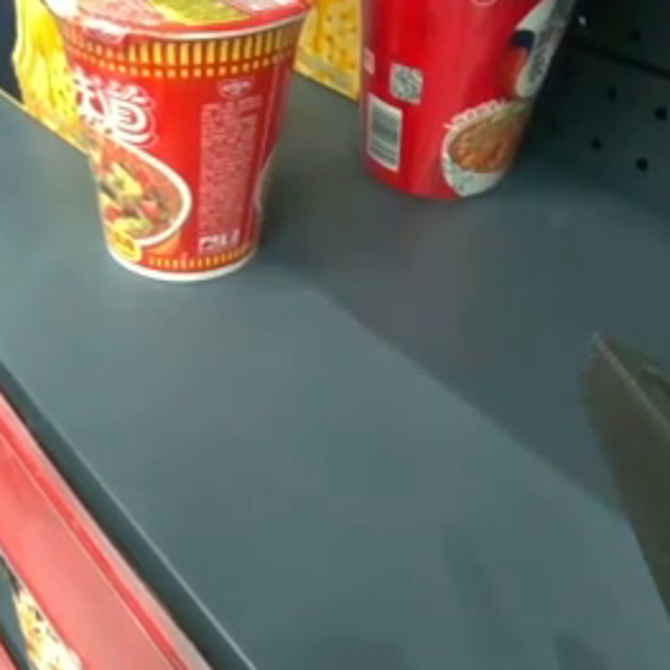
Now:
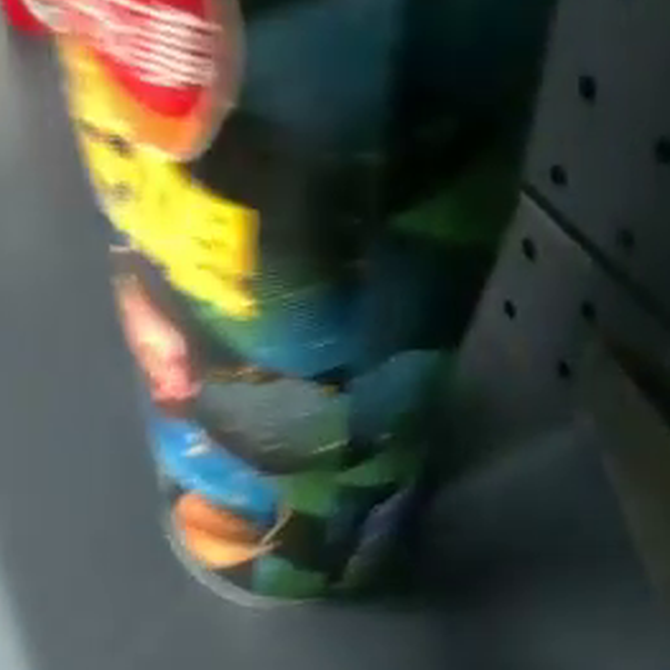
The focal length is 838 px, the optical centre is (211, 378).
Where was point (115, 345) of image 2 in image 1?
out of view
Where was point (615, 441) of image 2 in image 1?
on the gripper
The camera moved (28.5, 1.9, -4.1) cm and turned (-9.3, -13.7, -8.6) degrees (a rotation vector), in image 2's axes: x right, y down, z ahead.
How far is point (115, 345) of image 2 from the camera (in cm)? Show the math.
Same point in image 1: out of view, so can't triangulate
Depth ≈ 29.5 cm
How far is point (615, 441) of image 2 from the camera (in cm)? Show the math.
Same point in image 1: it moves with the camera, so can't triangulate
Depth ≈ 11.2 cm
